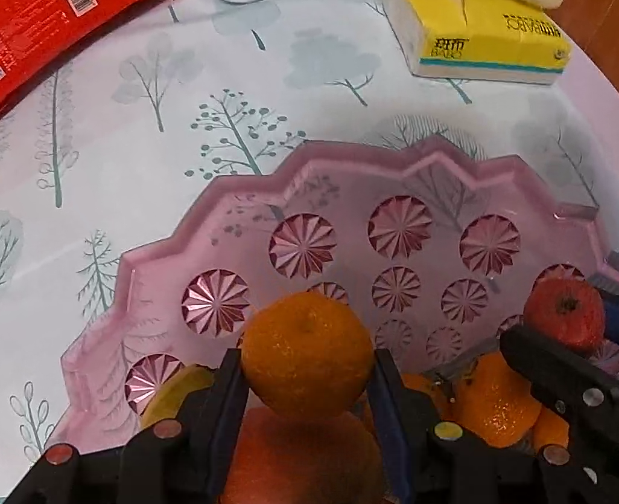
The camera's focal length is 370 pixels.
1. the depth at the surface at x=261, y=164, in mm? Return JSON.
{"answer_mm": 220}
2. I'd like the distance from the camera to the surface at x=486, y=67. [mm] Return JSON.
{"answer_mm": 231}
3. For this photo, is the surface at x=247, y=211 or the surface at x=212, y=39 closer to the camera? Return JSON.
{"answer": "surface at x=247, y=211"}
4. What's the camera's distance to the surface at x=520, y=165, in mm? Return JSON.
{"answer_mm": 135}
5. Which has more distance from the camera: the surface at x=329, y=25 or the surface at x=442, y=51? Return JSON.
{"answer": "surface at x=329, y=25"}
